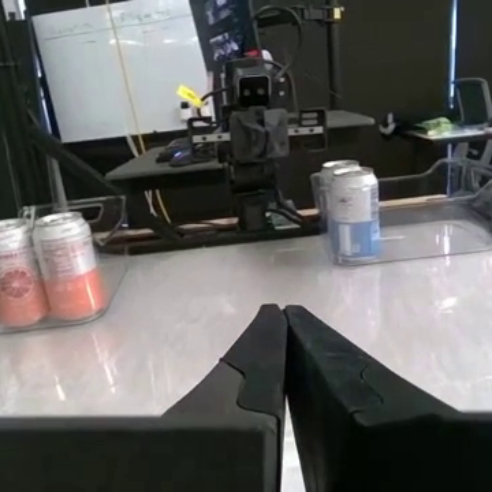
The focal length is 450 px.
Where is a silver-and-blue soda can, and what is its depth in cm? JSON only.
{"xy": [354, 207], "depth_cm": 59.8}
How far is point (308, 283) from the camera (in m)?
0.575
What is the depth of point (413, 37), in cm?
282.6
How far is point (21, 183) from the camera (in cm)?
76.1
